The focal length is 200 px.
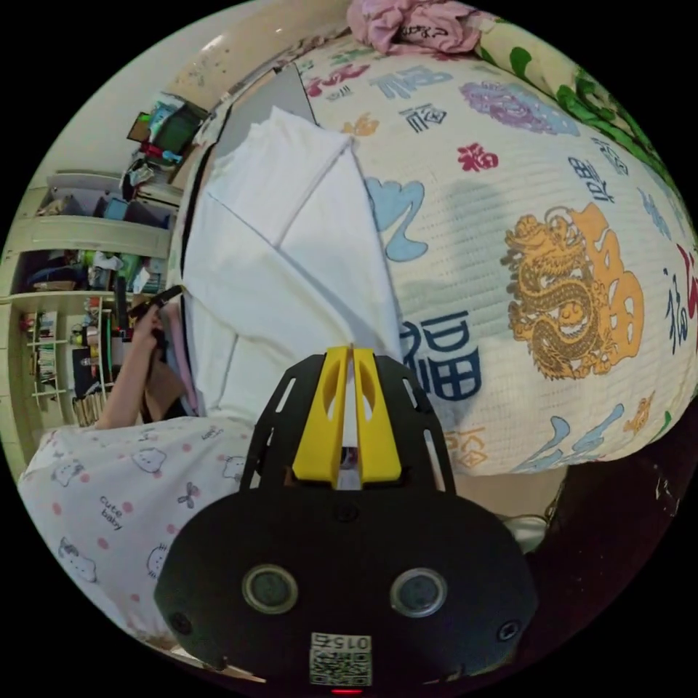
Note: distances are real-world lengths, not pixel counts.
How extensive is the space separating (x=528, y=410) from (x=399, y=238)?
22.4 centimetres

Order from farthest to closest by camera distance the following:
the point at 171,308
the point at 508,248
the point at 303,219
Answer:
the point at 171,308 → the point at 303,219 → the point at 508,248

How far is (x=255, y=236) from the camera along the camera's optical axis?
29.0 centimetres

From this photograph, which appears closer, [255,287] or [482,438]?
[482,438]

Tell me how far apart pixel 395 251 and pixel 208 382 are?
45.7 cm

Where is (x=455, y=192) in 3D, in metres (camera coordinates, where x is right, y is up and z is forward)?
(0.113, 0.174, 0.162)

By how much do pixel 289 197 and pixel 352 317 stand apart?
22.5 centimetres

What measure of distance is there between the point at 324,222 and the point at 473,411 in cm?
27.8

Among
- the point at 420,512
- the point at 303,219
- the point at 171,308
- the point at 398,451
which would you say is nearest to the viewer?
the point at 420,512

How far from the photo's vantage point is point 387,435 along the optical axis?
0.233 feet

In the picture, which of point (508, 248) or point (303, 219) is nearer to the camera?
point (508, 248)

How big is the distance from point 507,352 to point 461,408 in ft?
0.24

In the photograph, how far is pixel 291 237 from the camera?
25.5cm

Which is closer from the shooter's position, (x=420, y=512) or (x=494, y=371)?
(x=420, y=512)

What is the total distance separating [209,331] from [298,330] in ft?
0.90

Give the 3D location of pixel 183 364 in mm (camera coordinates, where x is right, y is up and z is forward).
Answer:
(-490, -28, 485)

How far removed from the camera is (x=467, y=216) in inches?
6.37

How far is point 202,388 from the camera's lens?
0.42 metres

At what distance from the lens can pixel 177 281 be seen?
0.54 m

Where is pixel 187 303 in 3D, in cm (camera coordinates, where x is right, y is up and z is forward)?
(-45.4, 14.3, 45.7)

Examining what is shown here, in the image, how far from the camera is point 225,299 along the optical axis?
0.34 metres

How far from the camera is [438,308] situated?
0.617 ft

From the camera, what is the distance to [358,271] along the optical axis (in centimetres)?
21.1
